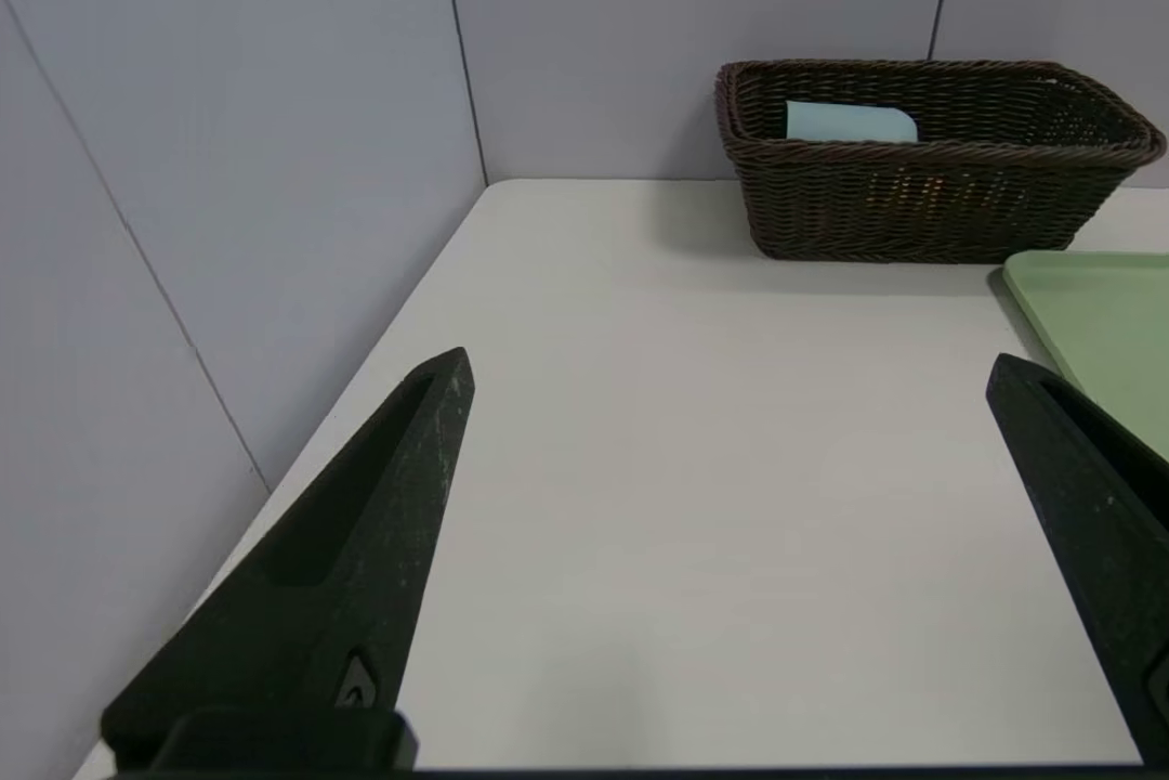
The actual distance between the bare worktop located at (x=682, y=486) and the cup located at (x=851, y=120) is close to 359 mm.
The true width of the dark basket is 267 mm.
